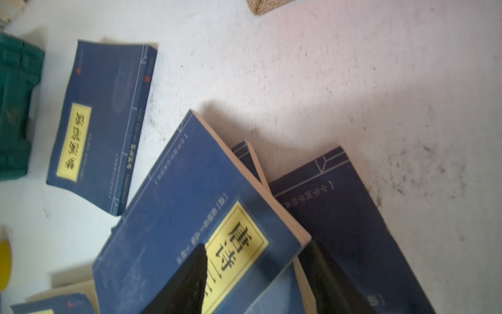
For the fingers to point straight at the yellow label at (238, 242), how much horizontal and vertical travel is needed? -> 1.0 centimeters left and 0.2 centimeters up
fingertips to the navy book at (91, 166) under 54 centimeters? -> Yes
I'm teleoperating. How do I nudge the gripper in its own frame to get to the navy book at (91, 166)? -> 21.5 centimeters left, 2.7 centimeters down and 13.3 centimeters forward
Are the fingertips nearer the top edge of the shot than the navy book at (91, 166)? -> No
